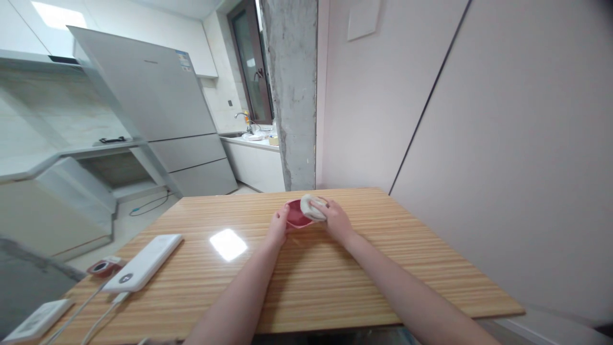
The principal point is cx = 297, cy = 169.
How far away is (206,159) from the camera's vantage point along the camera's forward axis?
146.5 cm

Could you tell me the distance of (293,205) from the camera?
0.47 meters

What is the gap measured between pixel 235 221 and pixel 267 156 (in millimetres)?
965

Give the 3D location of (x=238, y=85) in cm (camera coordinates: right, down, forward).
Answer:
(-72.3, -138.0, 182.7)

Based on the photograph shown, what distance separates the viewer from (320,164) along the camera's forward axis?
829 millimetres

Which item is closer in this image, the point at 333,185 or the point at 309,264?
the point at 309,264

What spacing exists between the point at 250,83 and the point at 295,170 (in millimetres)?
1921

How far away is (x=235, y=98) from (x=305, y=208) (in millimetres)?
2270

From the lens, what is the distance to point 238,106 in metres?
2.02

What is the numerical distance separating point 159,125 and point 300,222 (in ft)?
4.75

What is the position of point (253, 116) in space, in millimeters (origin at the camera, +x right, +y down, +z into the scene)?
(-598, -980, 2018)

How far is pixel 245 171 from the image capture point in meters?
1.72

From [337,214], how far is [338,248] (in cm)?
11.7

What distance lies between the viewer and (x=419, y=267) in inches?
12.82

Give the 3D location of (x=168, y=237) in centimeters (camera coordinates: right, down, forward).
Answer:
(-36.5, 25.2, 42.0)

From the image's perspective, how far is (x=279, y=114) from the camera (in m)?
0.77

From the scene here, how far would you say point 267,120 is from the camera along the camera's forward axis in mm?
2051

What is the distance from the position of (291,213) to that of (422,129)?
554 millimetres

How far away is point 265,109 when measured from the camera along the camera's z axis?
6.536 feet
